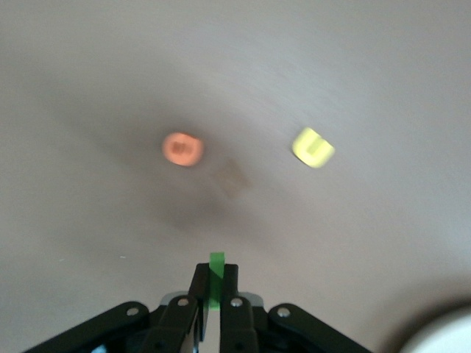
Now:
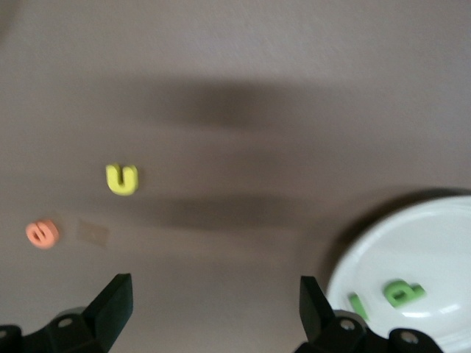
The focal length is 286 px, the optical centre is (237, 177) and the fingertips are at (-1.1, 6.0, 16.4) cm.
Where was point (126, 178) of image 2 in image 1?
[320, 151]
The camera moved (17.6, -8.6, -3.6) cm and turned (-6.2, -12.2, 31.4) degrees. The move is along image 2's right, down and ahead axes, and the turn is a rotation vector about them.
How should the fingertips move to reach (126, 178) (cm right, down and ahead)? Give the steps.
Same point in image 1: (320, 151)
Lens distortion: small
With the camera's turn undone = (320, 151) rotated by (6.2, 12.2, -31.4) degrees = (353, 56)
Shift in x = 353 − 126 = 227 px
Pixels from centre = 353 − 237 = 116 px
Depth = (focal length × move right − pixels from centre × move ahead) / shift = (286 × 17.6 − 116 × (-3.6)) / 227 = (5033.6 − (-417.6)) / 227 = 5451.2 / 227 = 24.0 cm
Right of the camera = (x − centre x) × depth / focal length = (126 − 237) × 24.0 / 286 = -9.3 cm
Down from the camera = (y − centre y) × depth / focal length = (178 − 177) × 24.0 / 286 = 0.1 cm
Offset = (right, down, depth) − fingertips = (-9.3, 0.1, 24.0) − (-1.1, 6.0, 16.4) = (-8.2, -5.9, 7.6) cm
If I closed now, would that point be between the fingertips? no
